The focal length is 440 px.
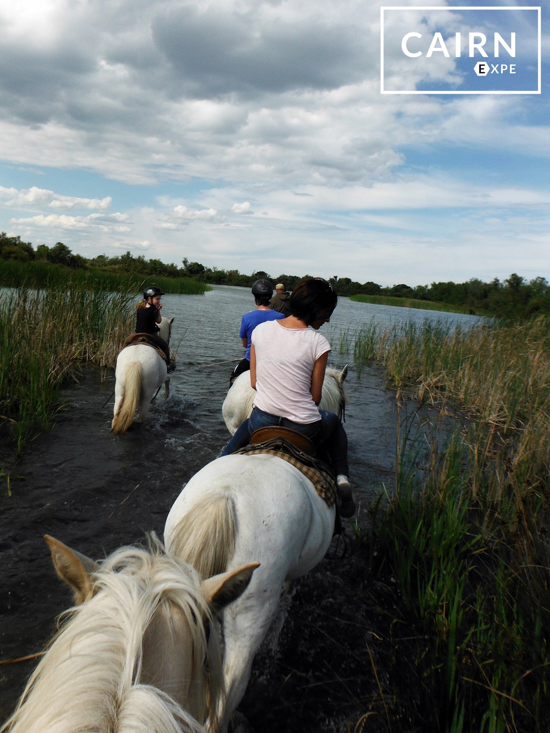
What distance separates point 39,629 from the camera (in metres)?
2.83

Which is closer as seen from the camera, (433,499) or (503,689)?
(503,689)

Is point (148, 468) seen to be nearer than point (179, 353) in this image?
Yes

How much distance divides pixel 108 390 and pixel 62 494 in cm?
437

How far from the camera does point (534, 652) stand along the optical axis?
2215 millimetres

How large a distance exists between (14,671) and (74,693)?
216cm

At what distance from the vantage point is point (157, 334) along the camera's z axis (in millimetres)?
7461

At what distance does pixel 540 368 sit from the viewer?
740cm

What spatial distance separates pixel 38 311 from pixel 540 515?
8776mm

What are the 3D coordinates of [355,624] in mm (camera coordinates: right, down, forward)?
(576, 1845, 3137)

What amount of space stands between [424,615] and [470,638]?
34 cm

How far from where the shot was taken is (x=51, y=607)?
3039mm

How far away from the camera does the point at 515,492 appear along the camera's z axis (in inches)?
166

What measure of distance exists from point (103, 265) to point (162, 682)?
149 ft

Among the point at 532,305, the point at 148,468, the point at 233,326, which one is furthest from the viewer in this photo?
the point at 233,326

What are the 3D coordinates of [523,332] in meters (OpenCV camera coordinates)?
(5.25, -0.73, 9.28)

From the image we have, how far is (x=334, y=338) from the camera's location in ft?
66.2

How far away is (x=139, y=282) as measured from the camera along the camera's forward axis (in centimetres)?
1198

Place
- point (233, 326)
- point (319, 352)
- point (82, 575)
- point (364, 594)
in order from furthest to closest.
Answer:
point (233, 326), point (364, 594), point (319, 352), point (82, 575)

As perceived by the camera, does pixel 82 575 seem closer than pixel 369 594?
Yes

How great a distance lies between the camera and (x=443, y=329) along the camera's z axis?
43.7 feet

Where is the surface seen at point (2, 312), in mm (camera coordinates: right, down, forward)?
(-4116, -811, 6629)

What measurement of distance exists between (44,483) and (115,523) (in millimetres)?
1136
